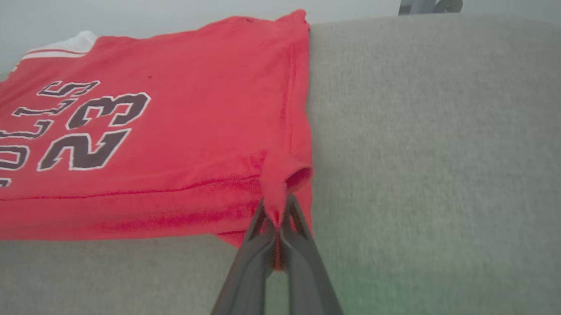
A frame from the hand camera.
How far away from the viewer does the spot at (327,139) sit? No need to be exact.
Close to 19 centimetres.
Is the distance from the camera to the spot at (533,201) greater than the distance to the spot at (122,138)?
no
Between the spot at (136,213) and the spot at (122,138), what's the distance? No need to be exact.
Estimated: 8 centimetres.
